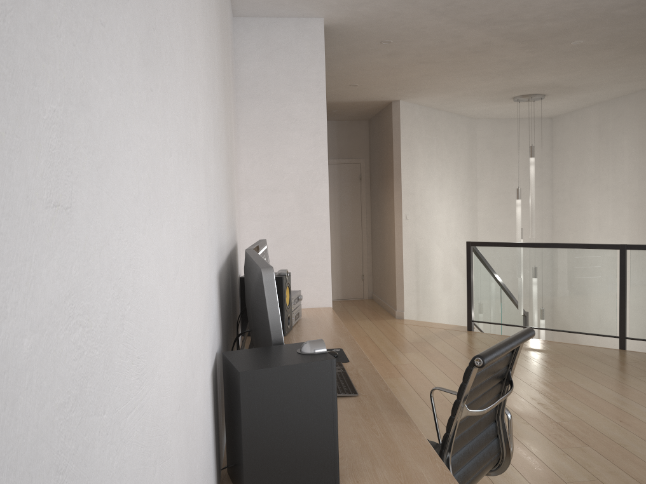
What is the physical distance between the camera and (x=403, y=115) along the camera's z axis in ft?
22.7

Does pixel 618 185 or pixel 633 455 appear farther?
pixel 618 185

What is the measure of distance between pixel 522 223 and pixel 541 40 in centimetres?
475

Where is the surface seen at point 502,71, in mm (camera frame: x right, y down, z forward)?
(1748, -1661, 5485)

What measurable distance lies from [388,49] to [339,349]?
2837mm

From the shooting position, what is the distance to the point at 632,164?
6.91m

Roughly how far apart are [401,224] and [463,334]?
158cm

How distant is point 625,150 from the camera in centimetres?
703

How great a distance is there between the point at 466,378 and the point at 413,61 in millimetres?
3876

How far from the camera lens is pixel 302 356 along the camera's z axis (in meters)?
1.41

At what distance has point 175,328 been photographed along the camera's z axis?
808 mm

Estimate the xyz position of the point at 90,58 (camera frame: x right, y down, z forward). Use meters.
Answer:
(-0.18, -0.14, 0.44)

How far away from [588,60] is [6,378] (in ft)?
18.9

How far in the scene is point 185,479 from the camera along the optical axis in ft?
2.80

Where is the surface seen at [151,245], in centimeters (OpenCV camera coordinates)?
(-20, 0, 65)

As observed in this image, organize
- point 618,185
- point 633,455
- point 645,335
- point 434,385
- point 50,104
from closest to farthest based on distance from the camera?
point 50,104, point 633,455, point 434,385, point 645,335, point 618,185

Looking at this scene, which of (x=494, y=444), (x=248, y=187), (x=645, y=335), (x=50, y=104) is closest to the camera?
(x=50, y=104)

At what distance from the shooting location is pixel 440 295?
7.79m

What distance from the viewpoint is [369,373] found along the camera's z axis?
233cm

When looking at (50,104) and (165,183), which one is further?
(165,183)

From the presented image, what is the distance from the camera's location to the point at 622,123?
23.2ft

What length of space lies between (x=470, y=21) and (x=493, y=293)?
3128mm

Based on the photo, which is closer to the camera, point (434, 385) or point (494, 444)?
point (494, 444)
